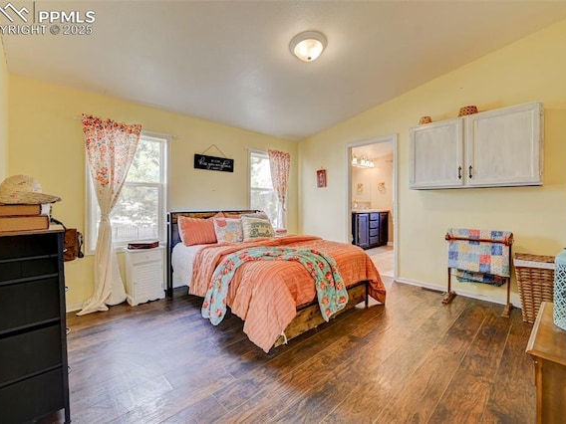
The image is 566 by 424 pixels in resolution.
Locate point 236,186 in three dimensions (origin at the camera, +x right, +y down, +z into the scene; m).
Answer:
(-0.76, -0.42, 4.52)

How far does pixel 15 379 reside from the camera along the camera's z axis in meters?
1.43

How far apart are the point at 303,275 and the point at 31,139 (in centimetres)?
304

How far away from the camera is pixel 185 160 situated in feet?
12.9

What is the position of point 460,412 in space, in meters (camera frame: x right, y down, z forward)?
(1.02, 1.15, 1.55)

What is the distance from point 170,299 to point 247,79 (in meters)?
2.79

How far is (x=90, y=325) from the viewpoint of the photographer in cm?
269

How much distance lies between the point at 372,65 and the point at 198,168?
8.73ft

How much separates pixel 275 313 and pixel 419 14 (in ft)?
9.29

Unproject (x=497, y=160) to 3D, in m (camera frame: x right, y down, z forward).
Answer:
(2.31, -0.55, 2.90)

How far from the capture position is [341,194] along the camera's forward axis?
15.7 feet

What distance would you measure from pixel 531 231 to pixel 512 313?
92cm

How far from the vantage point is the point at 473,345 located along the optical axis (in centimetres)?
225

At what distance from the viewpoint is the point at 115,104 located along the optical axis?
3.33 m

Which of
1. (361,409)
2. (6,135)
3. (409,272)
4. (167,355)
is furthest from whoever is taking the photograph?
(409,272)

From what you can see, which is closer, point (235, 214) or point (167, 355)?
point (167, 355)

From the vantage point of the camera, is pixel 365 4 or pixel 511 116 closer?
pixel 365 4

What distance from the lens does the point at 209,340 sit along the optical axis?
2.39m

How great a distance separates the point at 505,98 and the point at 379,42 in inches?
66.2

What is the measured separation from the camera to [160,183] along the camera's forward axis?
374 centimetres

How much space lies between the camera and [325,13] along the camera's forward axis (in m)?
2.29

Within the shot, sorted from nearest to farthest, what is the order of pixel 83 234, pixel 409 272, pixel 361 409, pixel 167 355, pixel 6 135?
pixel 361 409 → pixel 167 355 → pixel 6 135 → pixel 83 234 → pixel 409 272
